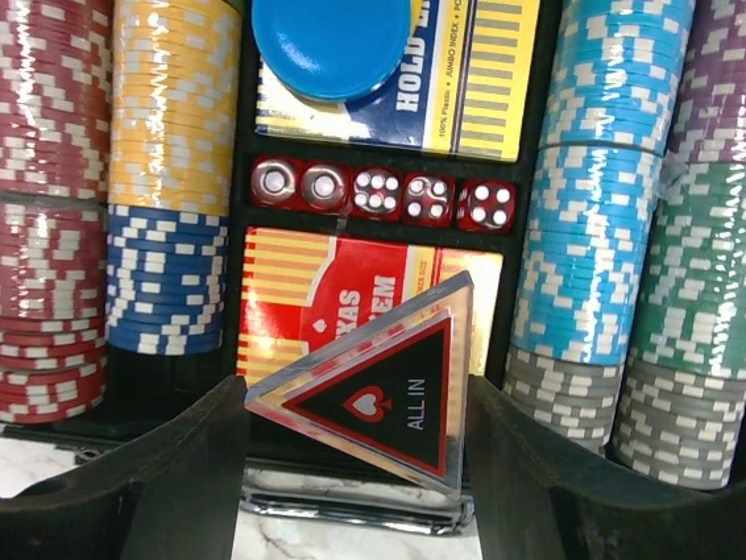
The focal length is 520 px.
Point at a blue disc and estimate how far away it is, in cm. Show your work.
Pixel: (331, 45)
Endpoints: (258, 51), (403, 51)
Apparent size = 403 - 258 = 145 px
Actual size: about 4.6 cm
Depth = focal length * actual size / apparent size = 520 * 4.6 / 145 = 16.5 cm
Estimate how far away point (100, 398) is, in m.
0.192
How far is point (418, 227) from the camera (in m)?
0.186
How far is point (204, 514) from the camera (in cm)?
10.6
